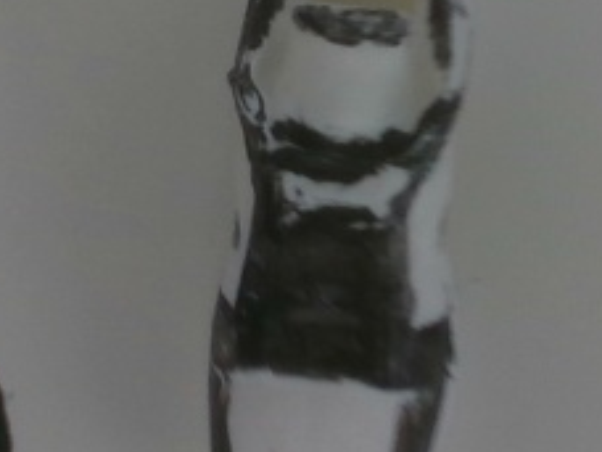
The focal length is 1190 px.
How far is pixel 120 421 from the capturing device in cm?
31.5

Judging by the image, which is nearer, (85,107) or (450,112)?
(450,112)

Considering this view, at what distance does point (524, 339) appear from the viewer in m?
0.301

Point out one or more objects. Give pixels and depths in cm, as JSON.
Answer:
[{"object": "shoe", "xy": [336, 194], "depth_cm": 25.1}]

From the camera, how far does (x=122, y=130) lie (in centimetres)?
32.3

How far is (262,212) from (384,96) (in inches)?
1.44

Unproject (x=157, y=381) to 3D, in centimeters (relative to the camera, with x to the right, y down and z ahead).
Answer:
(-3.7, 4.0, 31.4)

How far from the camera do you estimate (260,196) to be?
256 millimetres

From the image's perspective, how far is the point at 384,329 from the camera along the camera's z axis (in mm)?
256

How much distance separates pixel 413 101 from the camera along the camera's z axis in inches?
9.72

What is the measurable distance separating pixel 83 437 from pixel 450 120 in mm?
132

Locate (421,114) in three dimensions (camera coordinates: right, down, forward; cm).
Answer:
(2.5, -2.3, 24.8)

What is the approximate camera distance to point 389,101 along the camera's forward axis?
245 millimetres

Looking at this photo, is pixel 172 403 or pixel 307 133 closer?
pixel 307 133

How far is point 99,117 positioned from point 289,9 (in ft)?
0.309

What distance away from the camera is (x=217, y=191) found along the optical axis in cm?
31.5
